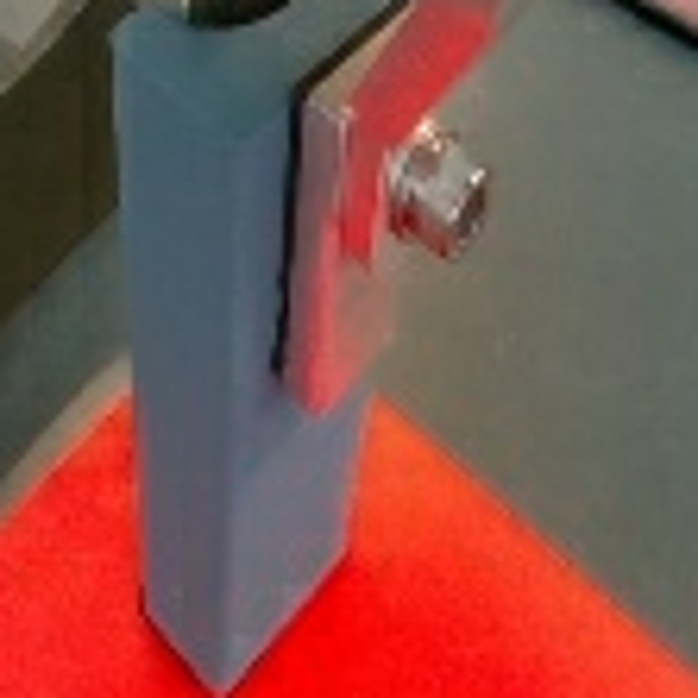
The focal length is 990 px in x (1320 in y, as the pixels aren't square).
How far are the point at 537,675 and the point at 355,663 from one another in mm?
36

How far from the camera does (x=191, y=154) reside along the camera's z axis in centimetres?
12.3

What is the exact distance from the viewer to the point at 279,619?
0.192 metres

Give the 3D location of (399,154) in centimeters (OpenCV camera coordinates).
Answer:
(0.5, -1.7, 11.9)

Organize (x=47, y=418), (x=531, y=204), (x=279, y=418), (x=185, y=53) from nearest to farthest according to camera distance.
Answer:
(x=185, y=53) → (x=279, y=418) → (x=47, y=418) → (x=531, y=204)

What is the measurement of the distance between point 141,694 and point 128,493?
0.036 meters

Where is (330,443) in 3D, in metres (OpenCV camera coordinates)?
(-0.004, 0.013, 0.178)

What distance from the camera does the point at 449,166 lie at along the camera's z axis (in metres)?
0.119

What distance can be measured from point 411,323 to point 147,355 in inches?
6.48

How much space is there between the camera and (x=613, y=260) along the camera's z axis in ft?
1.095

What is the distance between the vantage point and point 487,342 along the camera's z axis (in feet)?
1.014

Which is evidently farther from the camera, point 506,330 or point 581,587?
point 506,330

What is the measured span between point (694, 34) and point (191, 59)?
0.319 m

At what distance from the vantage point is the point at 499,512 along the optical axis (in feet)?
0.708

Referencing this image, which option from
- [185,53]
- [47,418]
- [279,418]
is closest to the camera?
[185,53]

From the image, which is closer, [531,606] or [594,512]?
[531,606]

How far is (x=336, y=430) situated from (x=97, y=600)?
0.057m

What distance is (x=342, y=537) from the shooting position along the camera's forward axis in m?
0.199

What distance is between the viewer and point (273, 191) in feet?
0.418

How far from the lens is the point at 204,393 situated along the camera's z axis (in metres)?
0.147

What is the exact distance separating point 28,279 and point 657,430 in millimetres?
189

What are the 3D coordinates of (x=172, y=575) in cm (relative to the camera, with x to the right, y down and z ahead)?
(-3.3, 3.2, 17.9)

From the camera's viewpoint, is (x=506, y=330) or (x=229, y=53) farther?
(x=506, y=330)
